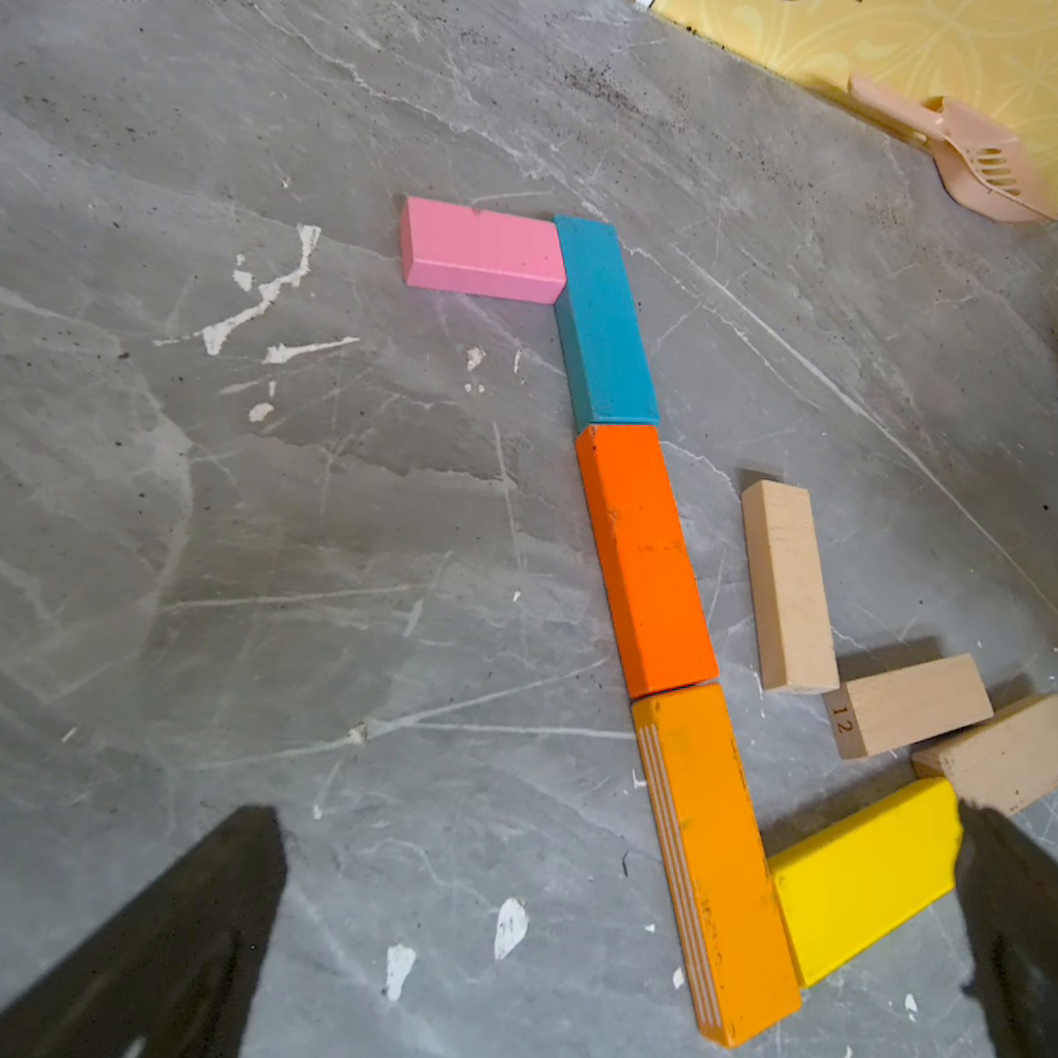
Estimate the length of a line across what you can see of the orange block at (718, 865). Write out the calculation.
Physical span ≈ 3.1 cm
Edges: (667, 877), (763, 855)
Span in pixels = √((763 − 667)² + (877 − 855)²) = 98 px
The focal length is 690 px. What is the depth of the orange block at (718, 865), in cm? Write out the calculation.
Distance = focal length × physical span ÷ span in pixels = 690 × 3.1 ÷ 98 = 21.8 cm
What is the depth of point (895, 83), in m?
0.504
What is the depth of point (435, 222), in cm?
25.3
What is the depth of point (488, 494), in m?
0.236
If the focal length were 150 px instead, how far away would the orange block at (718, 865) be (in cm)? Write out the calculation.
Distance = focal length × physical span ÷ span in pixels = 150 × 3.1 ÷ 98 = 4.7 cm
